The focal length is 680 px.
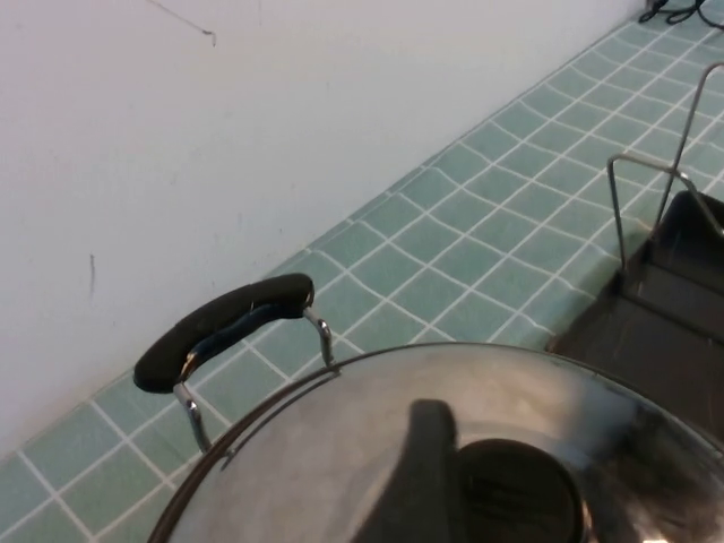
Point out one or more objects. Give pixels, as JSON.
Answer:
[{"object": "lid", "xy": [328, 451]}, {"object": "knob", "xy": [514, 493]}]

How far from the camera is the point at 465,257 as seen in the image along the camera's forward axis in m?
0.498

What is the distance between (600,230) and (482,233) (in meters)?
0.086

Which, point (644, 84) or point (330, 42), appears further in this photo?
point (644, 84)

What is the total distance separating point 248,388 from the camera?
42.8 cm

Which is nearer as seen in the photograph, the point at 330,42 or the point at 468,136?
the point at 330,42

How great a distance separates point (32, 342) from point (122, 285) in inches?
2.23

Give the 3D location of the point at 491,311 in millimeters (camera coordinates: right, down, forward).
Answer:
(90, 21, 457)

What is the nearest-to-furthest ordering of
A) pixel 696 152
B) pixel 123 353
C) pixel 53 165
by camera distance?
pixel 53 165 → pixel 123 353 → pixel 696 152

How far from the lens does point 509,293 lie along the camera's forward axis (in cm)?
46.8

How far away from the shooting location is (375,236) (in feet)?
1.703

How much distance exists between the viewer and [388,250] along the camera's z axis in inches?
19.99

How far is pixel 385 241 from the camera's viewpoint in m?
0.515

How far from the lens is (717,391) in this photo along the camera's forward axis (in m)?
0.419

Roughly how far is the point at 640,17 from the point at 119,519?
0.733 meters

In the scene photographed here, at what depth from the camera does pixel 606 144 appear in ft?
1.948

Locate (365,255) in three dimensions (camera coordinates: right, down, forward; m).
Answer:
(0.006, -0.019, 0.505)

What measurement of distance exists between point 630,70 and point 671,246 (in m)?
0.259
